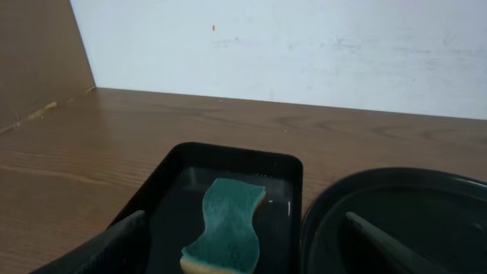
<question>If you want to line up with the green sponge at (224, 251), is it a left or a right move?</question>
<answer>left</answer>
